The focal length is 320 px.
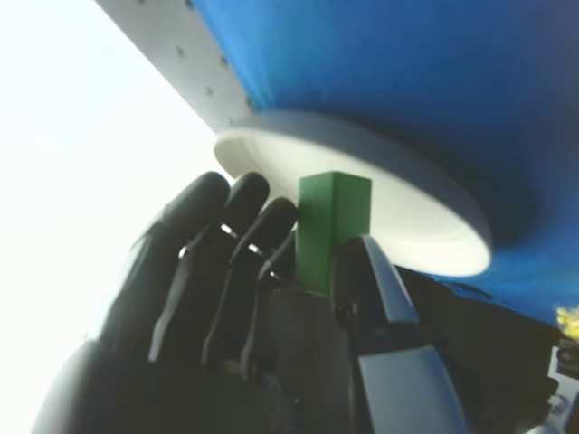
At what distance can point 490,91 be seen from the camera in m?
0.11

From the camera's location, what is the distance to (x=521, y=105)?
0.11 meters

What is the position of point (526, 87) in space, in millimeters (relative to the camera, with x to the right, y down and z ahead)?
(75, -52, 98)

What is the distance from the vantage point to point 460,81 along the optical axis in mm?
107

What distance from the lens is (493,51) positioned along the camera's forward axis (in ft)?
0.30

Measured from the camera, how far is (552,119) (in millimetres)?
106

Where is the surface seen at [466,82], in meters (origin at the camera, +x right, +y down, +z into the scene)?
(0.060, -0.058, 0.107)

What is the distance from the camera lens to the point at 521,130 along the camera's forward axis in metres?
0.12

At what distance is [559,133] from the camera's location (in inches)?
4.33

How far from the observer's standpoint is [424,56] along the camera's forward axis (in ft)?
0.34

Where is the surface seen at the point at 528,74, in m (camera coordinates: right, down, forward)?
(0.073, -0.054, 0.094)

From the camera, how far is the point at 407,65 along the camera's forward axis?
111mm
